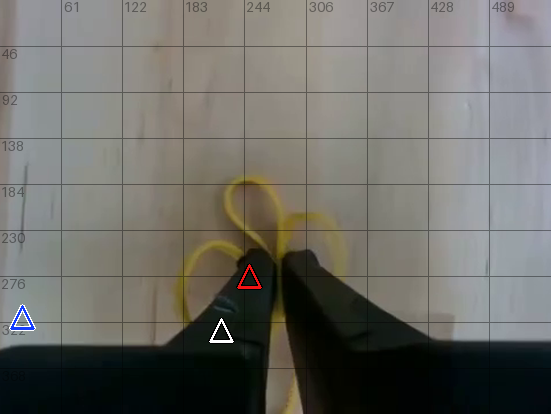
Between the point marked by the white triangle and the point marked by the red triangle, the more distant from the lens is the point marked by the red triangle.
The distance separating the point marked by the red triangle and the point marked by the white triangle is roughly 0.023m.
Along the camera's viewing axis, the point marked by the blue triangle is 0.081m out.
